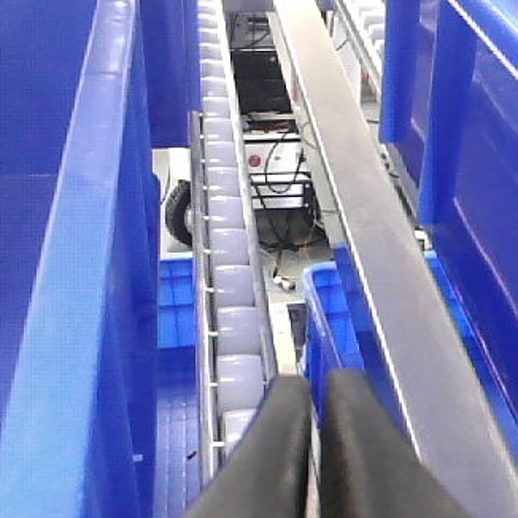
Relative to my fingers, the steel rail seen at (371, 248) is on my right.
Along the gripper's pointing direction, the steel rail seen at (371, 248) lies ahead of the fingertips by 237 millimetres.
